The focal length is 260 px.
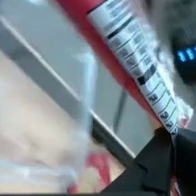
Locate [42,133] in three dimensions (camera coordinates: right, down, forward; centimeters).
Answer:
(-8.7, 5.8, 44.8)

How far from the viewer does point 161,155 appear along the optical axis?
0.248ft

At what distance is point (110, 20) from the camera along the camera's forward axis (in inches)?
3.17

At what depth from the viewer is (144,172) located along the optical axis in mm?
66

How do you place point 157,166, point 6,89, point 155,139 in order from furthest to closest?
point 6,89
point 155,139
point 157,166

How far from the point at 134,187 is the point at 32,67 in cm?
42.9

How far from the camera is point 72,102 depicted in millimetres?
536

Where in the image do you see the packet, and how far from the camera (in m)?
(120, 33), 0.082 m

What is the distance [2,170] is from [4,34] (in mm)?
204

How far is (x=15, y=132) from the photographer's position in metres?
0.404

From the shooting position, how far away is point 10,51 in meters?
0.430

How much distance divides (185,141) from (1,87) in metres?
0.359

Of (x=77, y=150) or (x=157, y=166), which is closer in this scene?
(x=157, y=166)

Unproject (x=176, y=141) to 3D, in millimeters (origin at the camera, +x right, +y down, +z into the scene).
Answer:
(28, 16, 90)

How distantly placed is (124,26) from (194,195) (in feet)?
0.182

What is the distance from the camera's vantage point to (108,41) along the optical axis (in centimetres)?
8.2

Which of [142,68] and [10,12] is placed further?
[10,12]

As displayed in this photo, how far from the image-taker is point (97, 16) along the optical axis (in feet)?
0.260
